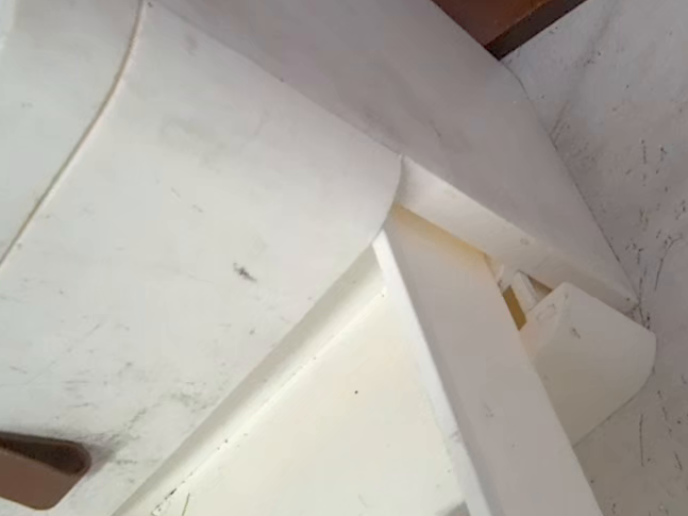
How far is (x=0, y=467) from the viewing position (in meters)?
0.230

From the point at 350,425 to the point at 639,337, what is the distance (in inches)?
4.93

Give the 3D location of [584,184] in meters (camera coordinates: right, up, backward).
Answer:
(0.122, 0.035, -0.350)

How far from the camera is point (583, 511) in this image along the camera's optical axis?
19.5cm

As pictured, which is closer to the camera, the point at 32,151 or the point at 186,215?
the point at 32,151

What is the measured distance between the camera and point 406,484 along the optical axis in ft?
0.875

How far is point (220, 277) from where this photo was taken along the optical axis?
0.208 metres

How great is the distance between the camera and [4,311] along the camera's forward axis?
197mm

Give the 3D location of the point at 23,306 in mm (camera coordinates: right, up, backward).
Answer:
(-75, -13, -198)

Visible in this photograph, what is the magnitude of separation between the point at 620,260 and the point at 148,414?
0.689 ft

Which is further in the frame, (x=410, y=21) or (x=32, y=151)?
(x=410, y=21)

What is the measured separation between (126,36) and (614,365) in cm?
20.5

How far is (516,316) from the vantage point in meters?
0.260

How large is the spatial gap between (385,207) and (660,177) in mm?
175

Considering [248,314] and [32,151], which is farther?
[248,314]

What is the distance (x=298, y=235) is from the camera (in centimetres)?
20.4

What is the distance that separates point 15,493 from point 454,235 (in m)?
0.152

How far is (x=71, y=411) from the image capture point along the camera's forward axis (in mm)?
231

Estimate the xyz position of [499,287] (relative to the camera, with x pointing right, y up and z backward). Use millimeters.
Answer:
(57, -10, -252)

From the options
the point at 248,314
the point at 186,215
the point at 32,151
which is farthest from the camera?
the point at 248,314

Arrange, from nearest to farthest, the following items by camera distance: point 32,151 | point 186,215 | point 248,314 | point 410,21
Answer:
point 32,151 < point 186,215 < point 248,314 < point 410,21

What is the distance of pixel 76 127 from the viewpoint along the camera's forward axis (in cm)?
16.9

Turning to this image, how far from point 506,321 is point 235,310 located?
88mm
